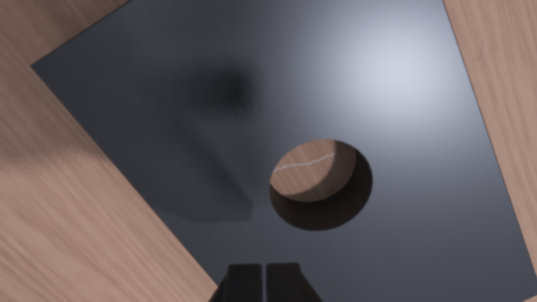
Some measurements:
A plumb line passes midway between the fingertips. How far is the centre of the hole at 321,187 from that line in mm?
24

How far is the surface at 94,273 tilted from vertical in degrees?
90

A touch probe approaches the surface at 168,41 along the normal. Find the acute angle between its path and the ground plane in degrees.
90

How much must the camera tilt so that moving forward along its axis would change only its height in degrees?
24

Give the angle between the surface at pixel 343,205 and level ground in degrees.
90

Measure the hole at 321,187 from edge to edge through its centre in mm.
35

